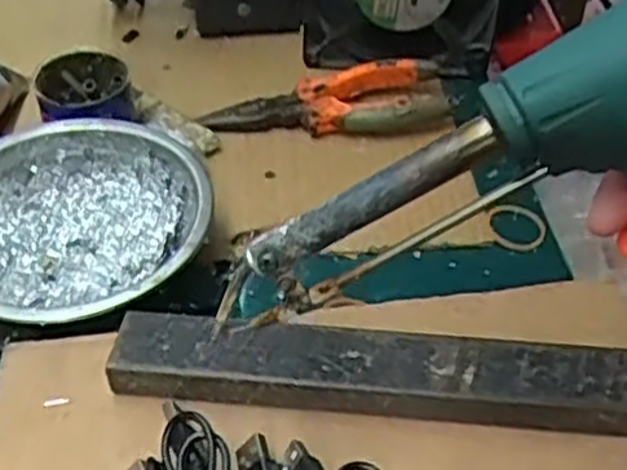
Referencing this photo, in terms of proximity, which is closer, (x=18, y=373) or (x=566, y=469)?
(x=566, y=469)

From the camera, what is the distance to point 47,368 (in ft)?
1.071

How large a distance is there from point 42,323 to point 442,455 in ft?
0.555

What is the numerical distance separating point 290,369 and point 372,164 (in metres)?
0.212

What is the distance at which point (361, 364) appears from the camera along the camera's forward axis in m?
0.307

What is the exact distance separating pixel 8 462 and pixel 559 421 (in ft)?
0.644

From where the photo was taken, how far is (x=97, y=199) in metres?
0.429

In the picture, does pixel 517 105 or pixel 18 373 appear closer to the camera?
pixel 517 105

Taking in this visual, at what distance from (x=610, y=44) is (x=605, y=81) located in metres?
0.010

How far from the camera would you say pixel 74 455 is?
0.296 m

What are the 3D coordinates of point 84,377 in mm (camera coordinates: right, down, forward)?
(-88, 55, 323)

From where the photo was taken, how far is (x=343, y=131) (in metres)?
0.482

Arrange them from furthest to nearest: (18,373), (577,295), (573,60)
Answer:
1. (577,295)
2. (18,373)
3. (573,60)

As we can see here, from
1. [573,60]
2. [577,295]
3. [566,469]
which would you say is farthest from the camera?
[577,295]

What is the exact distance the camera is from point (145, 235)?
40.8 cm

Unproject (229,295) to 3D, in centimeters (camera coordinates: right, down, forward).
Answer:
(-2.7, 1.9, 26.8)

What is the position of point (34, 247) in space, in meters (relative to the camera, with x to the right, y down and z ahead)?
(-0.135, 0.006, 0.407)

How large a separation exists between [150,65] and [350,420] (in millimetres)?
308

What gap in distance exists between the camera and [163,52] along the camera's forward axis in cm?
53.5

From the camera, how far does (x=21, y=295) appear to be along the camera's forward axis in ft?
1.270

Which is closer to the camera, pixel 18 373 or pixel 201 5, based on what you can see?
pixel 18 373

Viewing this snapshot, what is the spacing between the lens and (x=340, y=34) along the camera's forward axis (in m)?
0.502

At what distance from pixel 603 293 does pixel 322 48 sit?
9.56 inches
